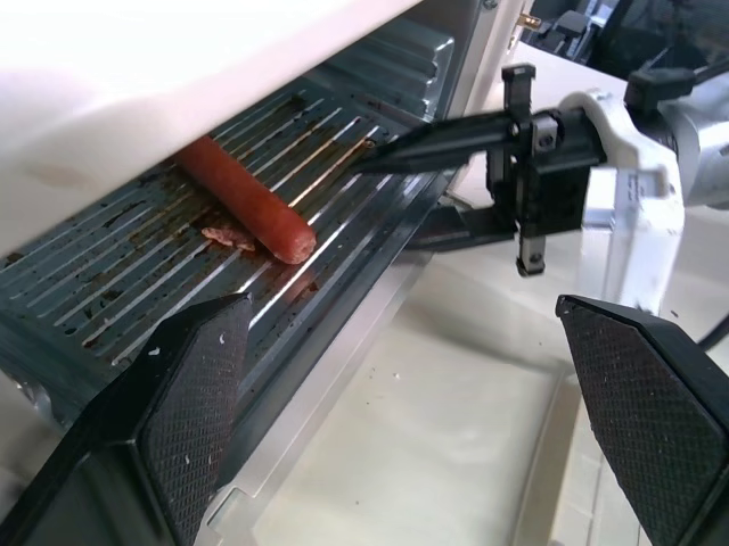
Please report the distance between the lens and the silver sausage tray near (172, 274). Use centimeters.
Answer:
Approximately 19.3 cm.
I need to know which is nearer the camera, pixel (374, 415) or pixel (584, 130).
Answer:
Closer: pixel (584, 130)
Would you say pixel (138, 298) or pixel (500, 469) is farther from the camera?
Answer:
I'd go with pixel (500, 469).
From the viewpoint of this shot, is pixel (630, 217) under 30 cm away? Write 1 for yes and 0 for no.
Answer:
1
